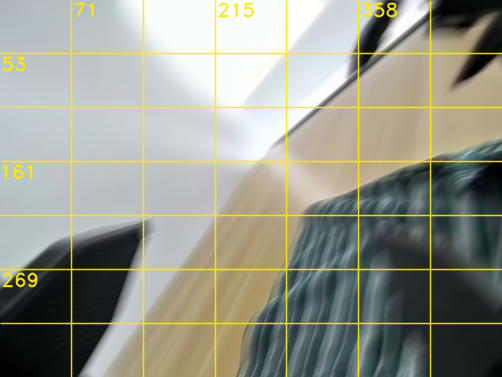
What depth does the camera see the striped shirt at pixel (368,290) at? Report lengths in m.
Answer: ~0.220 m.
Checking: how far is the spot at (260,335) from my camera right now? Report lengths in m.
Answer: ~0.287 m.
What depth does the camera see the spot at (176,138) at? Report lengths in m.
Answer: ~0.802 m.
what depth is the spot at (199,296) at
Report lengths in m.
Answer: ~0.509 m.
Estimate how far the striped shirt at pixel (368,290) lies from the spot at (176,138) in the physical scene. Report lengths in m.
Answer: ~0.755 m.
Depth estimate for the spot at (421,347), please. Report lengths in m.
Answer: ~0.064 m.
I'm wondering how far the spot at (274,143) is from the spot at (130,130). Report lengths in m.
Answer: ~0.543 m.
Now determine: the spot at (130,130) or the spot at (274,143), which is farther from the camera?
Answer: The spot at (274,143).
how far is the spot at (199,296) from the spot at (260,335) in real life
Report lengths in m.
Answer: ~0.258 m.
